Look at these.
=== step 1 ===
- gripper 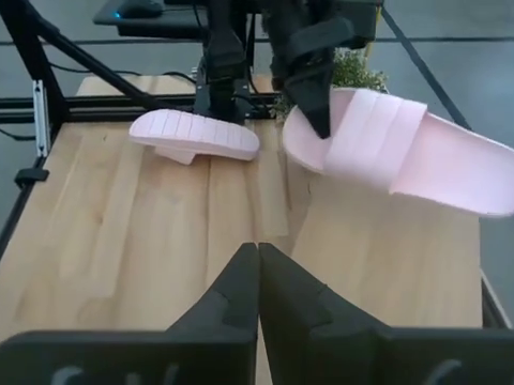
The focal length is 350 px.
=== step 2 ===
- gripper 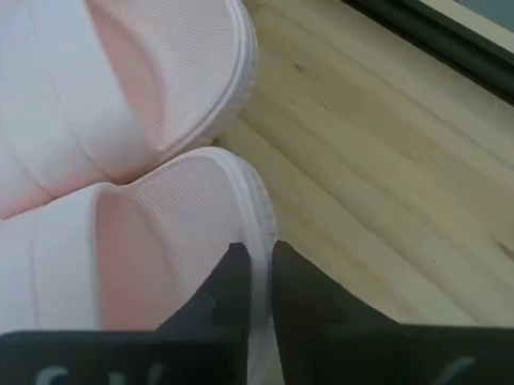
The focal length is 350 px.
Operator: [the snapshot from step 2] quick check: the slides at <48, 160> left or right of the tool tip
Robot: left
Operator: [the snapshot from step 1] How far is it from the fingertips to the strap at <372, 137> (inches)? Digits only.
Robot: 11.2
